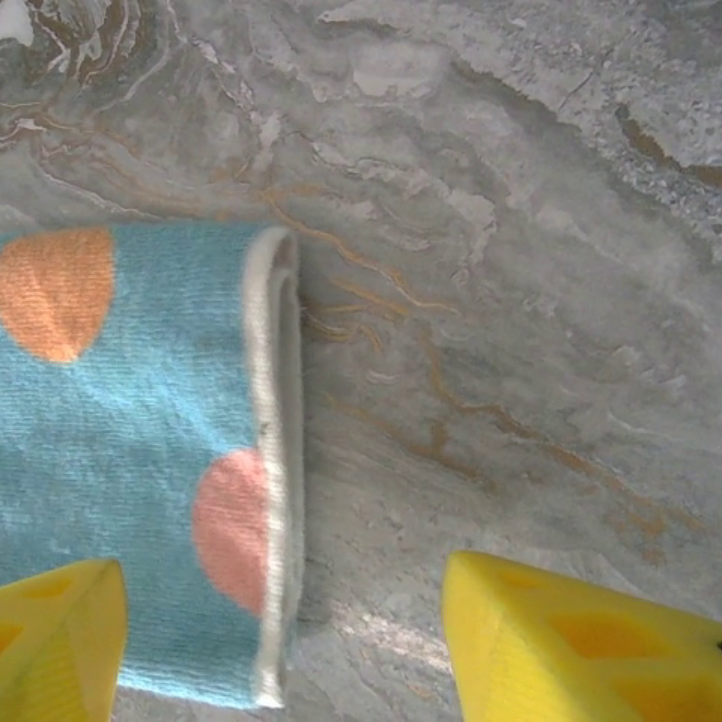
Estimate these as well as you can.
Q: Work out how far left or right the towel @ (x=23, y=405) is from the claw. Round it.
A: Something like 8cm to the left.
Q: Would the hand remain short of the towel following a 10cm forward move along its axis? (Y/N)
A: N
